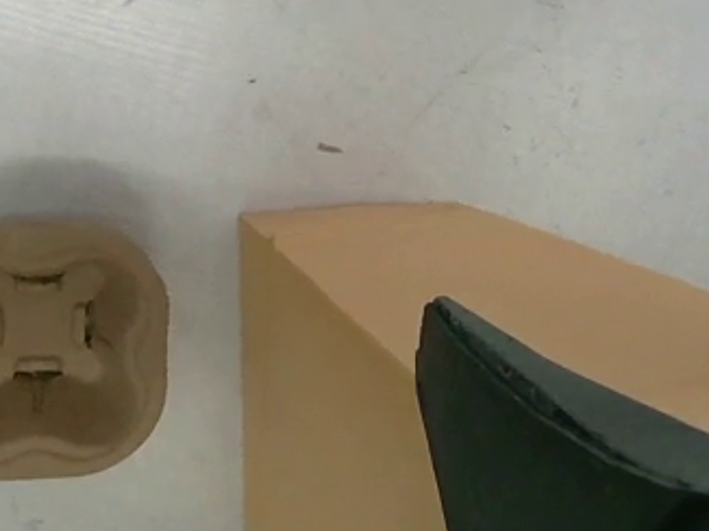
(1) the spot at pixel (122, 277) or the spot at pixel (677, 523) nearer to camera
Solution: spot at pixel (677, 523)
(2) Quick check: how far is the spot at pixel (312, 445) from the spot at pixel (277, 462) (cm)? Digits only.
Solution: 6.3
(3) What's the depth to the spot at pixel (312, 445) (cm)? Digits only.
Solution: 30.3
